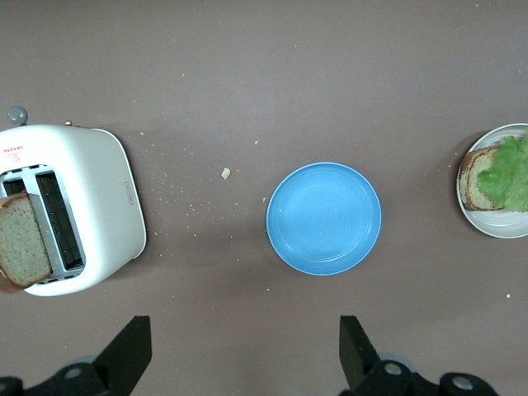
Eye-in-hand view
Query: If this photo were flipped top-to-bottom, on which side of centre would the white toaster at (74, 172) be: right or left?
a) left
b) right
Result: a
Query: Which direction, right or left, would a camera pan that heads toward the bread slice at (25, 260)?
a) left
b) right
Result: a
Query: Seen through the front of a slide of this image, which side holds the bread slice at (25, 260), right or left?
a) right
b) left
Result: b
